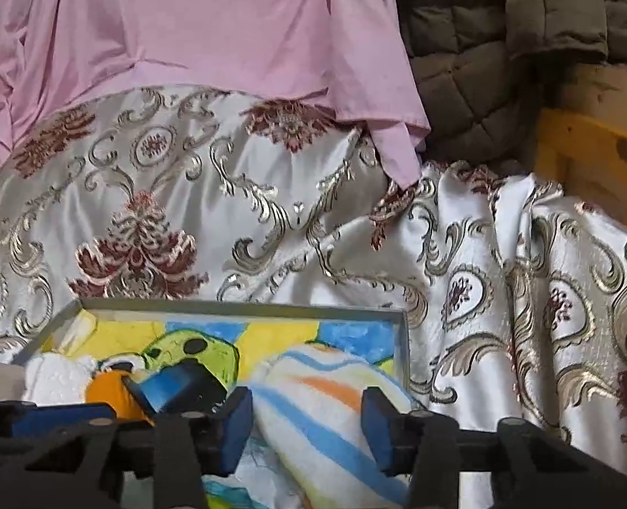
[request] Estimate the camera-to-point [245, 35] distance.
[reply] roughly 0.771 m
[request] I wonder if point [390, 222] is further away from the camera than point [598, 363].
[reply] yes
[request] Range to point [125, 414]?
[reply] roughly 0.229 m
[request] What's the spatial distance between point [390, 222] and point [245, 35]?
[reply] roughly 0.536 m
